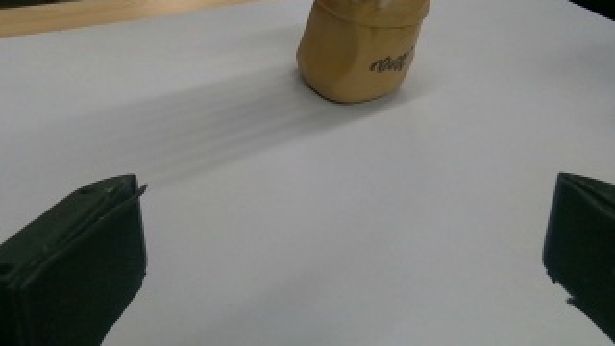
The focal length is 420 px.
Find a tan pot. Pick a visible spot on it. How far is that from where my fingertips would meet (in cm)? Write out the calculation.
Where the fingertips would meet: pixel (335, 191), depth ≈ 11.4 cm
Tan pot: pixel (358, 43), depth ≈ 26.7 cm
Forward = object depth - fingertip depth = 26.7 - 11.4 = 15.3 cm
Right of the fingertips ≈ 2.8 cm
Down from the fingertips ≈ -8.4 cm
Straight-line distance = √(forward² + right² + down²) = √(15.3² + 2.8² + (-8.4)²) = 17.7 cm
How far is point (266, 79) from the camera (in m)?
0.311
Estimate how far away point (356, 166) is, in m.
0.255
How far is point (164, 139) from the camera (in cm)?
24.8
